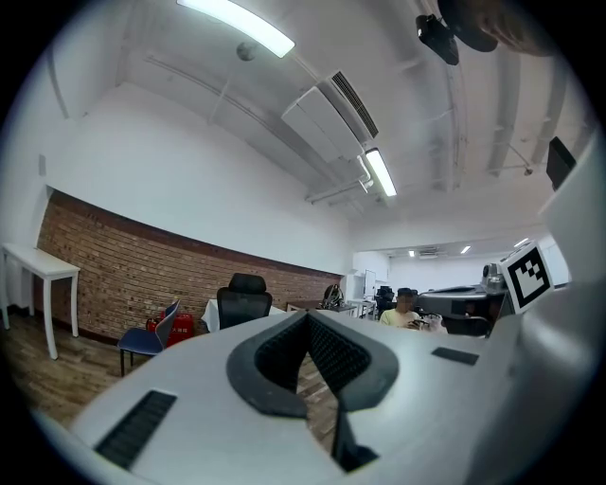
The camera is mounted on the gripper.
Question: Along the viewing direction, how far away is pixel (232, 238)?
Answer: about 168.5 cm

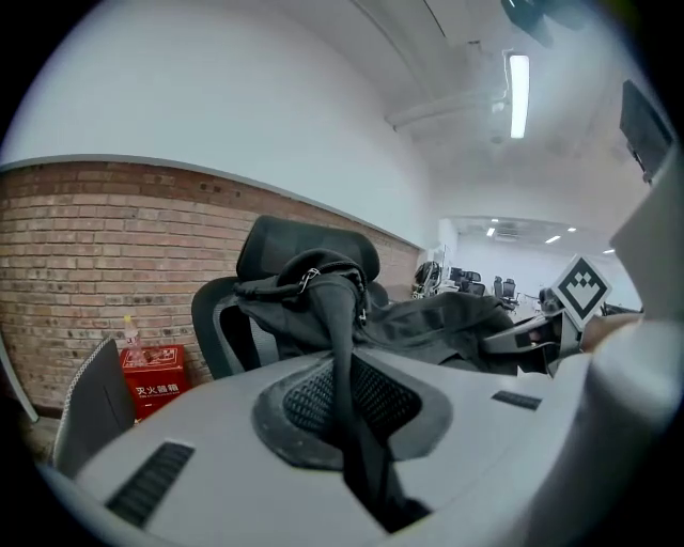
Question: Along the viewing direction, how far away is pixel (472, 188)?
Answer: about 218.5 cm

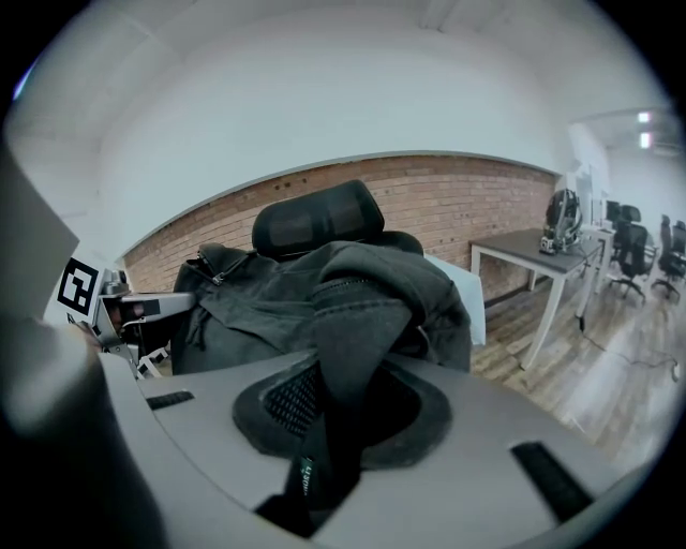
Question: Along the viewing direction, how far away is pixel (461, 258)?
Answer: about 116.7 cm

